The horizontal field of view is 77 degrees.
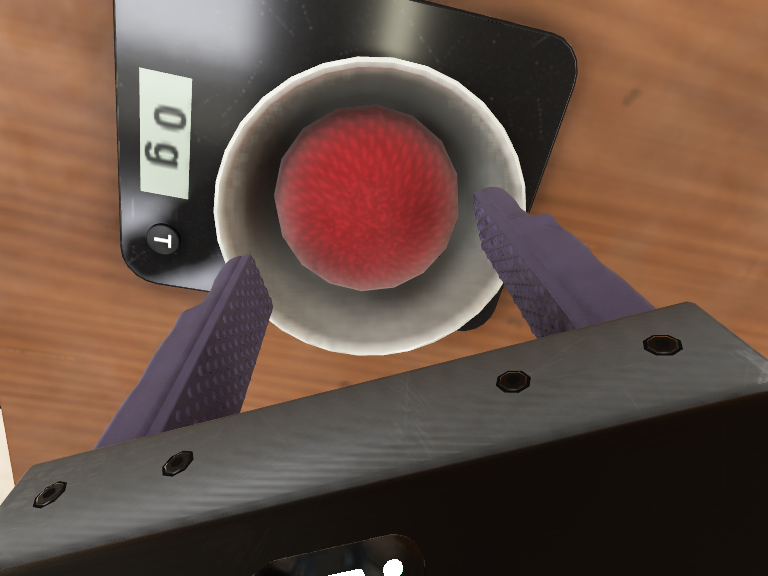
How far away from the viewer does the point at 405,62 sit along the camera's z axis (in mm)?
177

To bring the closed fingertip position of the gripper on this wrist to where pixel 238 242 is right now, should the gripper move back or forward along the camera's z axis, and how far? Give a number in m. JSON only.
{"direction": "forward", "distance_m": 0.032}

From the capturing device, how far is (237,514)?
0.061 metres

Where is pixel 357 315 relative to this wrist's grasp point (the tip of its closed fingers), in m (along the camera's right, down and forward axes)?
(-0.008, 0.028, 0.067)

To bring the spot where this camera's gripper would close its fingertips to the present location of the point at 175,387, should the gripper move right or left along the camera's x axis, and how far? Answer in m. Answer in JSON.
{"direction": "left", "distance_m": 0.042}

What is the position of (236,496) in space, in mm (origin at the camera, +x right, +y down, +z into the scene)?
(-19, 27, 63)

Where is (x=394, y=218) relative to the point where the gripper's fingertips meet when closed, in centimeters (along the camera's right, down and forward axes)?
(1.0, -1.4, 0.7)

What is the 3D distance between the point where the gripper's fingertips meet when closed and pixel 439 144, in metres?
0.059

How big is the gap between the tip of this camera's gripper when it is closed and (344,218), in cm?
1.8

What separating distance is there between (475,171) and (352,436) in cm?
18.8

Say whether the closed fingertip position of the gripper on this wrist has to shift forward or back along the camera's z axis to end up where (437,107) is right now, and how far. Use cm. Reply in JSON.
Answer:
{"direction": "forward", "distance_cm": 3.1}

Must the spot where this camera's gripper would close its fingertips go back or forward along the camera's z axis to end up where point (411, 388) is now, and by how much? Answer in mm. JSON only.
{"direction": "back", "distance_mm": 112}

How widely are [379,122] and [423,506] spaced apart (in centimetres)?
16.6

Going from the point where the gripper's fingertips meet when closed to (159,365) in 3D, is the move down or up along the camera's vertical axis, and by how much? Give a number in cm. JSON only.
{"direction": "down", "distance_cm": 3.3}

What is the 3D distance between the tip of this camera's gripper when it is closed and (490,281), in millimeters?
69

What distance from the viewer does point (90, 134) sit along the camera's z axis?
258mm

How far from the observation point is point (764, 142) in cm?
27.8

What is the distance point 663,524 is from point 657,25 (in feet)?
0.918

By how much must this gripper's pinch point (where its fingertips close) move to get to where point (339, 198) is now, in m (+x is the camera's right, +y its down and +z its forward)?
(-0.011, -0.021, 0.004)

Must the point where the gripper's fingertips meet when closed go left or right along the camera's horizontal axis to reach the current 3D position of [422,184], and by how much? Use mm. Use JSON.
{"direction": "right", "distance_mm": 21}
